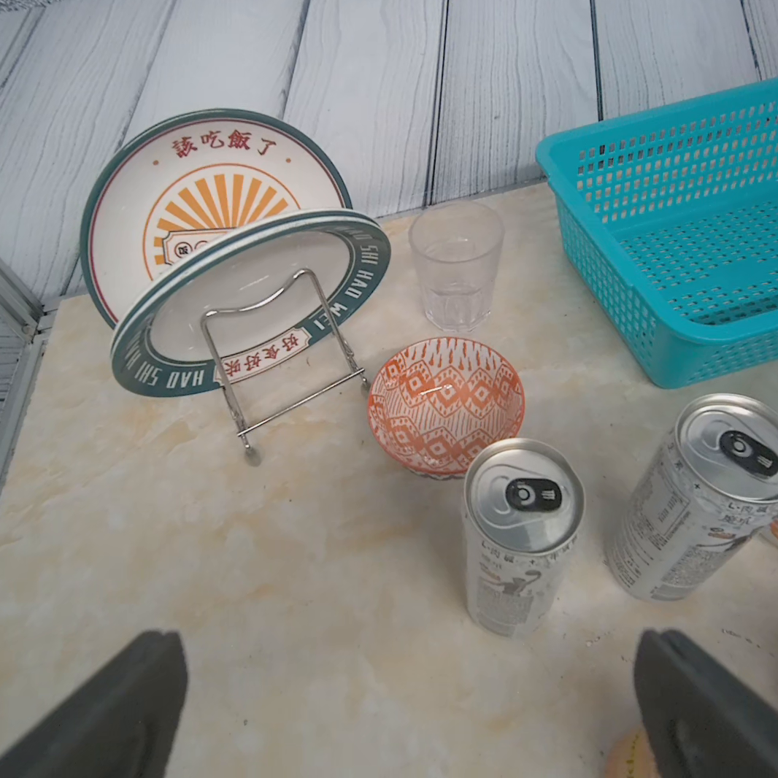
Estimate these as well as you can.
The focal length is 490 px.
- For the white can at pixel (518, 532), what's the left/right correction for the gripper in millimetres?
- 53 millimetres right, roughly.
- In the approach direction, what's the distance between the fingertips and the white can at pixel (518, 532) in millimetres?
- The white can at pixel (518, 532): 96 millimetres.
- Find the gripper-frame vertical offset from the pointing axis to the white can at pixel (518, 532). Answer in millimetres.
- Move 67 millimetres down.
